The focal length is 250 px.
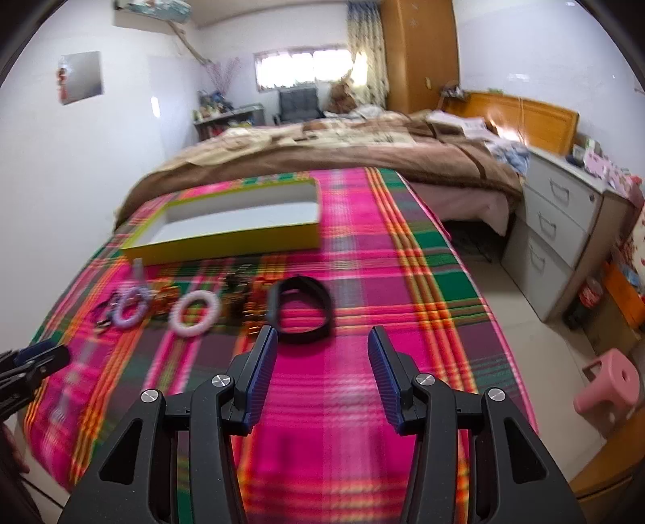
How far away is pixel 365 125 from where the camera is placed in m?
1.262

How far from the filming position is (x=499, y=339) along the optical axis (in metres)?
0.158

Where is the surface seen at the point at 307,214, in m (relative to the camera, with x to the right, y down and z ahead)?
(-0.018, -0.078, 0.340)

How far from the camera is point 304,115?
7.821 ft

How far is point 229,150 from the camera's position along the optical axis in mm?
968

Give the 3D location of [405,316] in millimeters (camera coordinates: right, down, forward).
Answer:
(69, 37, 192)

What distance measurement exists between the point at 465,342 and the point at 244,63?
3.368m

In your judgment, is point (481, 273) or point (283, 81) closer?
point (481, 273)

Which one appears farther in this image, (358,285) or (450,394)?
(358,285)

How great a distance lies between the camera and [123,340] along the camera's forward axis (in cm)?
18.4

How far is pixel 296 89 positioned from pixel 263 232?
113.90 inches

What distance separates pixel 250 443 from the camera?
0.121m

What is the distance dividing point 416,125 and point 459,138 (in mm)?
274

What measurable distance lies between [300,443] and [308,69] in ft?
10.771

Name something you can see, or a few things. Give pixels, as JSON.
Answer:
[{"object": "lilac bracelet", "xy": [131, 308]}, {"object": "black band", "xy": [300, 308]}, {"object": "pink stool", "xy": [608, 387]}]

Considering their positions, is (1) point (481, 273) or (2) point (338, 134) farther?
(2) point (338, 134)

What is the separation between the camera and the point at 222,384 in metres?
0.073

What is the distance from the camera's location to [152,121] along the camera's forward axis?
1.502 metres
